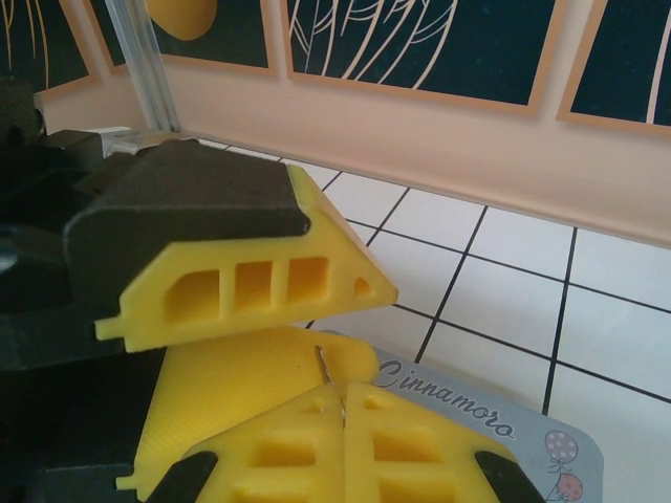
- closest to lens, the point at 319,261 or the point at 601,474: the point at 319,261
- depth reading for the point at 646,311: 14.6 inches
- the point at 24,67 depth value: 21.2 inches
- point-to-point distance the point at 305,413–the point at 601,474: 7.8 inches
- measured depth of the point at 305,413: 3.1 inches
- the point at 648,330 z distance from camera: 14.0 inches
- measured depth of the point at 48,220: 3.1 inches
